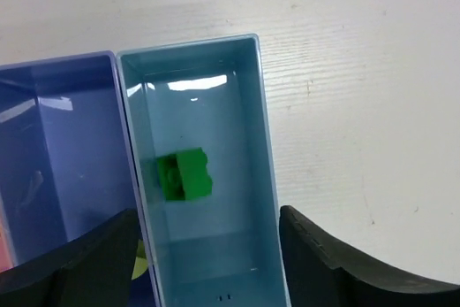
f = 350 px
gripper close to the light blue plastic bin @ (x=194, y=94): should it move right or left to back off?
right
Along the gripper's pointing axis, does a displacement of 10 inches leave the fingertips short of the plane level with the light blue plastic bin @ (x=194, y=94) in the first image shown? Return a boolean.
False
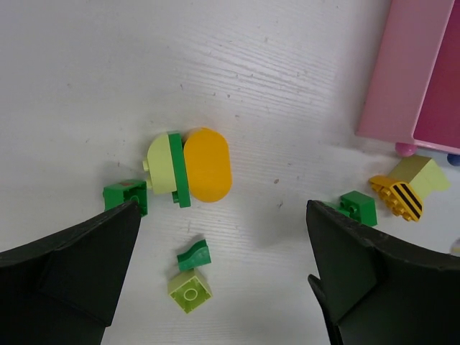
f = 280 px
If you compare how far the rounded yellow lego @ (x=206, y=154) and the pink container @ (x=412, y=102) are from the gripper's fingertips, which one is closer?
rounded yellow lego
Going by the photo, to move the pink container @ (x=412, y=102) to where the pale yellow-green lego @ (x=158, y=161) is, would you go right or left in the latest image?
left
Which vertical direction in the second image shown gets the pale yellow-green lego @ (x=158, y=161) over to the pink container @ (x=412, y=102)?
up
